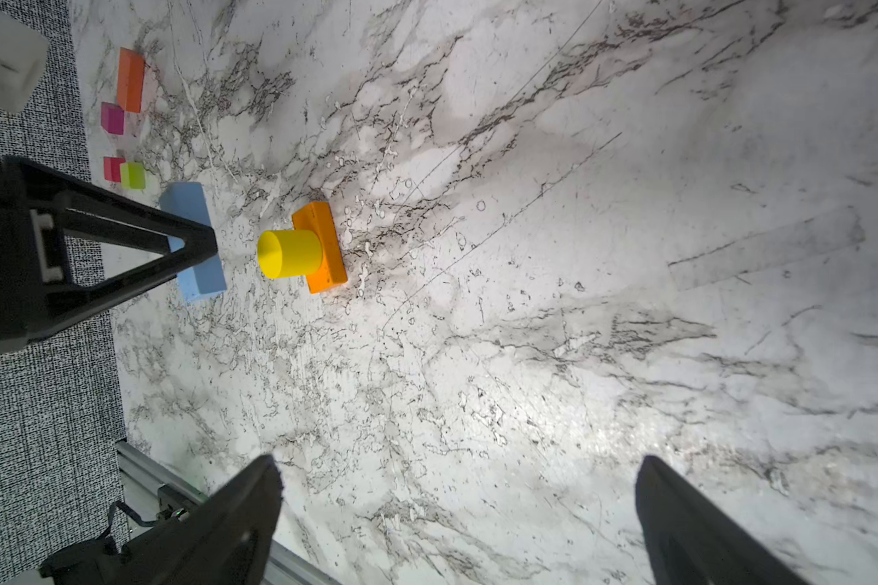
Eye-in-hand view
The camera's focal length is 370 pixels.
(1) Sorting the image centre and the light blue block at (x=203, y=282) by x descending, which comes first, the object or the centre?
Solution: The centre
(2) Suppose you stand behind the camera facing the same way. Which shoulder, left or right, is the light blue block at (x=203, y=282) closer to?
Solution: Left
